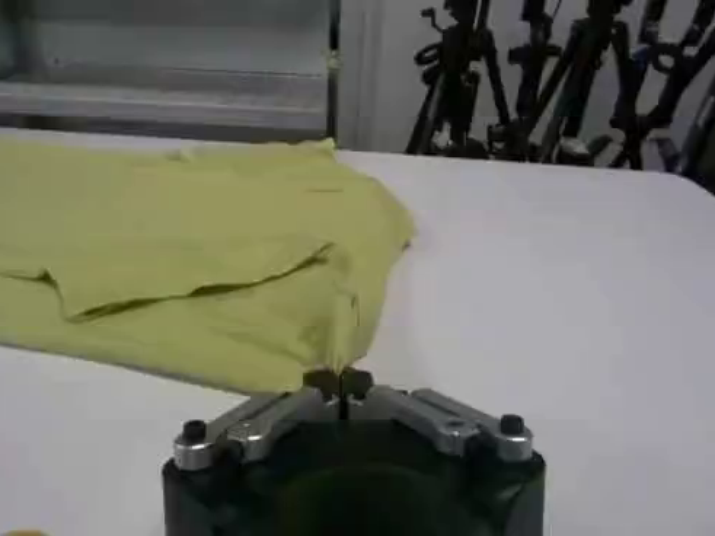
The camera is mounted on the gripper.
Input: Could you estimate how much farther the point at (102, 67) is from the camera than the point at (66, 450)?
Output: 107.9 centimeters.
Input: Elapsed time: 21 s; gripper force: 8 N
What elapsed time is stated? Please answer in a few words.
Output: 21 seconds
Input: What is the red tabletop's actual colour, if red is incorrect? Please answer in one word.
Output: White
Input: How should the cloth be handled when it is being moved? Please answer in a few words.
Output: Grip an edge and lift gently.
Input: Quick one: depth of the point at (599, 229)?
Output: The camera is 40.6 centimeters from the point at (599, 229).
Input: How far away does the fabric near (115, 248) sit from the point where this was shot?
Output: Depth: 33.1 centimeters.
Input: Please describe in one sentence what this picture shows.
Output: A robotic gripper pinches the edge of a yellow-green piece of fabric lying on a white table, with black tripod-like stands in the background.
